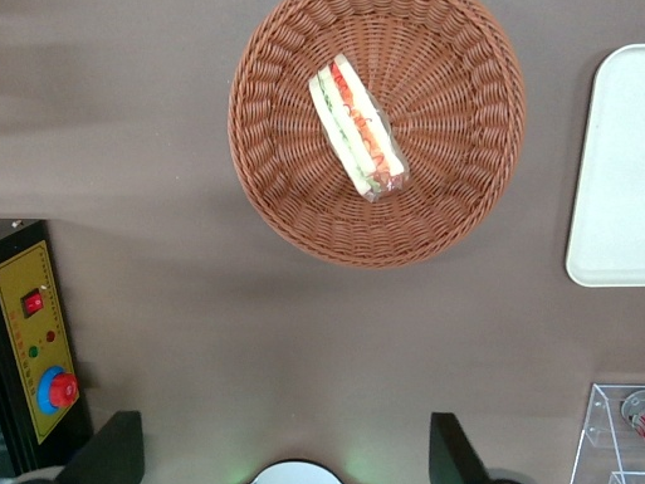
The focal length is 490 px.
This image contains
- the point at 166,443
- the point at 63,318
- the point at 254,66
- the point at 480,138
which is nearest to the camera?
the point at 254,66

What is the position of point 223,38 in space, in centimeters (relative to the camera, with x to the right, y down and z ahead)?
(-10.4, -21.3, 52.1)

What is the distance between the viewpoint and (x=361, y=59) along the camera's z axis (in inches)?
19.85

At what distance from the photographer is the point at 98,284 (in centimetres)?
62.6

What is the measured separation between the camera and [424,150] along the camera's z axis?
0.532 m

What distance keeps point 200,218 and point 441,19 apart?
0.339 metres

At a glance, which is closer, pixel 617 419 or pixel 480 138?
pixel 480 138

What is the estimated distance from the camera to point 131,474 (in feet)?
0.454

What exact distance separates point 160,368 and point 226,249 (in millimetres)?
206

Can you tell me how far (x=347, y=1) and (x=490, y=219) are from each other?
0.925 feet

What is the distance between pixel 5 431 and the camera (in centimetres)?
54.5

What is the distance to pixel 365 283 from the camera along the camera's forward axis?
602mm

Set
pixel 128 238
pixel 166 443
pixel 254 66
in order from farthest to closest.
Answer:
1. pixel 166 443
2. pixel 128 238
3. pixel 254 66

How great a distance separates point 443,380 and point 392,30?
43.2 centimetres

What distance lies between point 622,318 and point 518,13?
38.4 centimetres

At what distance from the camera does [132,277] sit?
2.034 feet

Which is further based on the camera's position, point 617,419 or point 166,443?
point 166,443

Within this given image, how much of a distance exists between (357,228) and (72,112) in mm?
348

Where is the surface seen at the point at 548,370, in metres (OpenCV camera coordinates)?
(0.297, 0.168, 0.627)

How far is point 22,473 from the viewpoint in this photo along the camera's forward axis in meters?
0.568

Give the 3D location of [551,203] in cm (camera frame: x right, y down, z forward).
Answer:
(26.2, -4.4, 55.6)

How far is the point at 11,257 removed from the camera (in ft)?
1.759

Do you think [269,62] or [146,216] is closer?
[269,62]
